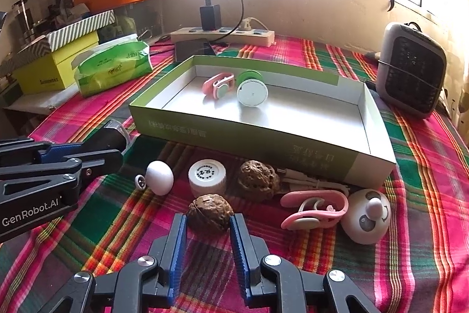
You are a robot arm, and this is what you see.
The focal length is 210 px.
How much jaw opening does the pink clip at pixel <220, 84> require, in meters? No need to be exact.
That'd be about 0.04 meters.
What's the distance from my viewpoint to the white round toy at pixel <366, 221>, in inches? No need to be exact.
4 inches.
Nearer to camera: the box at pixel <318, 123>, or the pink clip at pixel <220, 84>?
I'd say the box.
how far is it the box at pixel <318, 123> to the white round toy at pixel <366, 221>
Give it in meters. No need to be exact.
Roughly 0.12 meters.
